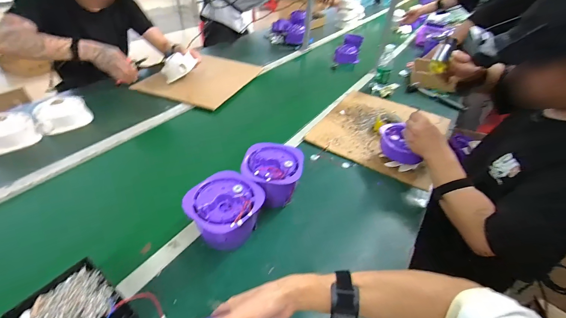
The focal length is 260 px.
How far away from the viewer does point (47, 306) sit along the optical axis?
15.67 inches

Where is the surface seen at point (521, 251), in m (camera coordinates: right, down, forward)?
(0.665, 0.260, 0.735)

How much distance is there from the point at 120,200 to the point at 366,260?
2.790ft

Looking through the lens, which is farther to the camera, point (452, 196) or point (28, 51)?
point (28, 51)

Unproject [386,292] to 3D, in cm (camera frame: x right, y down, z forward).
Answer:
(13.5, 17.4, 34.3)

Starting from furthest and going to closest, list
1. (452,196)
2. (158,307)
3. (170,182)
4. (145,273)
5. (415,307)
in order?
(170,182), (452,196), (145,273), (158,307), (415,307)

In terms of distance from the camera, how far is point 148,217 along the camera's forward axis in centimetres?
99.6

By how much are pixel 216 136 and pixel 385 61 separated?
2.680ft

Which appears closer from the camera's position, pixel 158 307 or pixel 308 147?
pixel 158 307

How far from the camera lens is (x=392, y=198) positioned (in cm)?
66.9

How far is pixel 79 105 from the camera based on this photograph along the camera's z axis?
2.850ft

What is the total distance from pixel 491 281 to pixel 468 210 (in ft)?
1.546

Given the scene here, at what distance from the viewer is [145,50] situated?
4.451 feet

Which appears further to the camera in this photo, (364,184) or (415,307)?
(364,184)

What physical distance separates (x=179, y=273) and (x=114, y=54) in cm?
91.4

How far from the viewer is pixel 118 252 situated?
92.0 centimetres

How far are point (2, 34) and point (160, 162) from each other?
0.630 m

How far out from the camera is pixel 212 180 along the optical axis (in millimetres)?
570

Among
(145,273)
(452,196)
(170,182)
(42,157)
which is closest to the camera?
(145,273)

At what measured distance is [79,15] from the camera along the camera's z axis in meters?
1.122

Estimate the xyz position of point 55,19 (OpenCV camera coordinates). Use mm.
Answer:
(-929, -568, 1073)

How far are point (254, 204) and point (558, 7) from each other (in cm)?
70.4

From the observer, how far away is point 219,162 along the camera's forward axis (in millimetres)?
1102
